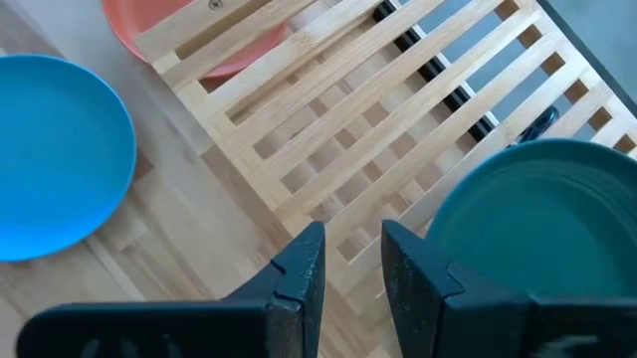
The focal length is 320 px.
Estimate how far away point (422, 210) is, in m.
0.209
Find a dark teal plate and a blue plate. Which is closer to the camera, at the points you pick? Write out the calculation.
Dark teal plate: pixel (533, 224), depth ≈ 19.6 cm
Blue plate: pixel (67, 133), depth ≈ 33.4 cm
Compare the depths: 19.6 < 33.4
Answer: dark teal plate
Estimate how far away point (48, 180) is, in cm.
32.6
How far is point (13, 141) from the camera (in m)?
0.325
